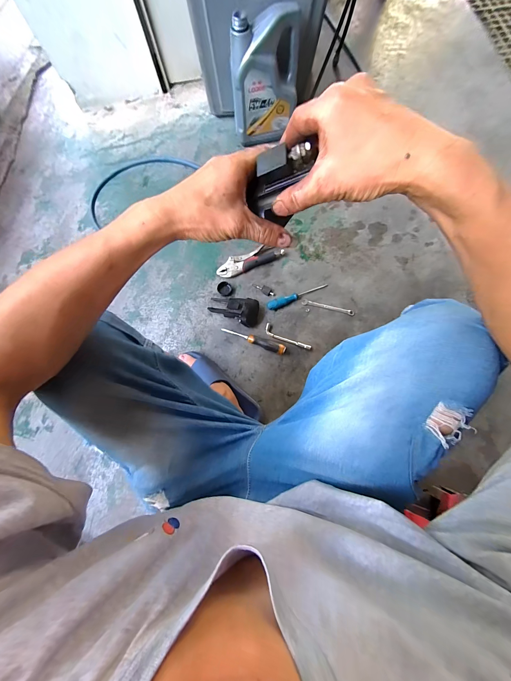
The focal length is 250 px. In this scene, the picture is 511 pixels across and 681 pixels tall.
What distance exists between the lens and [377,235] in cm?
82.5

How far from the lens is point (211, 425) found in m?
0.367

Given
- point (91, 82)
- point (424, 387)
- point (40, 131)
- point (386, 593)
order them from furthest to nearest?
point (40, 131)
point (91, 82)
point (424, 387)
point (386, 593)

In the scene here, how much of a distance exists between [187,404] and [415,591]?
0.943ft

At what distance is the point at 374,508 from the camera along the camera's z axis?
0.850ft

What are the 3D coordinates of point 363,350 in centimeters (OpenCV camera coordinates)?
(13.1, 1.3, 30.6)

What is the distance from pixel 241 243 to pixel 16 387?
27.67 inches

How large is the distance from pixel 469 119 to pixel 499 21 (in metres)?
0.491

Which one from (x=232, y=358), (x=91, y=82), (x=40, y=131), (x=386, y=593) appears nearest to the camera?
(x=386, y=593)

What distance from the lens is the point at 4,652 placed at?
13.3 centimetres

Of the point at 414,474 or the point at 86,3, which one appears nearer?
the point at 414,474

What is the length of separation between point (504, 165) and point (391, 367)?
1120mm

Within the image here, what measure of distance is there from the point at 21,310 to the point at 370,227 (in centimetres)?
91.1

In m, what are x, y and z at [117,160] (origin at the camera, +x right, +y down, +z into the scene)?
(-0.531, -0.692, 0.970)

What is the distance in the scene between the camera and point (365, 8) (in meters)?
1.025

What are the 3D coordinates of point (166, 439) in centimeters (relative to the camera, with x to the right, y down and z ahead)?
(-12.3, 13.6, 34.8)

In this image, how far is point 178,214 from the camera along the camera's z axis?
239mm

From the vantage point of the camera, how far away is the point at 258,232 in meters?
0.266

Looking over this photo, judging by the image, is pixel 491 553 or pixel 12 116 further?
pixel 12 116

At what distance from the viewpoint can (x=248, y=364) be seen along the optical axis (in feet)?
2.402

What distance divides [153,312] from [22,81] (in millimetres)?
1419

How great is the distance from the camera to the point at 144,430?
1.090 feet

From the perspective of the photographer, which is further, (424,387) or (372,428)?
(372,428)
